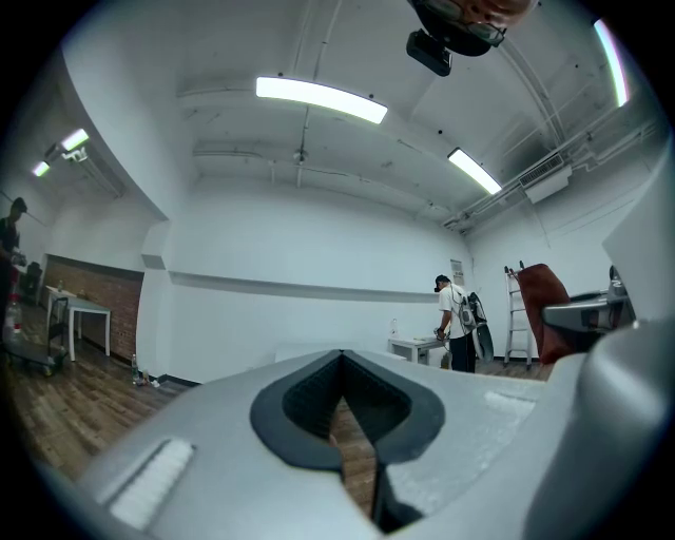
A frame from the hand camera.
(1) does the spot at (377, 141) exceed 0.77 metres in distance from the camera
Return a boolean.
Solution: True
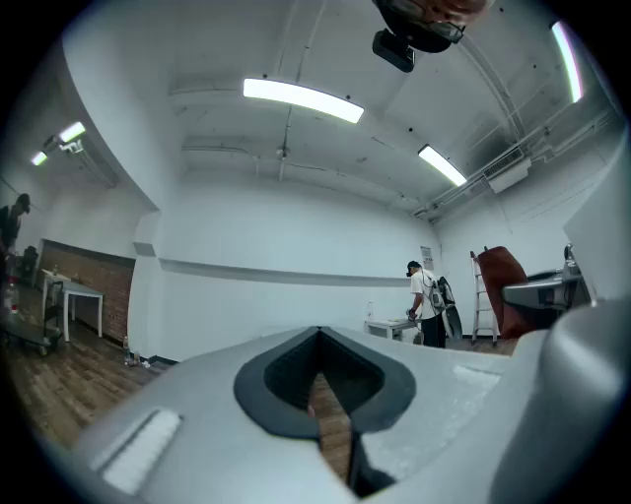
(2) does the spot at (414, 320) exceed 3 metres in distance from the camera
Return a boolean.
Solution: False
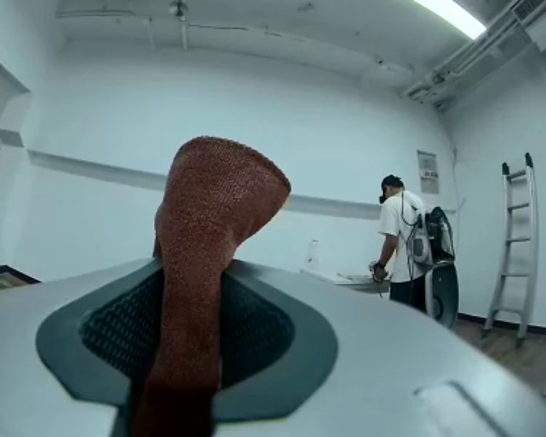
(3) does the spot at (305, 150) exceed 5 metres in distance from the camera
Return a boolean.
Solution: False
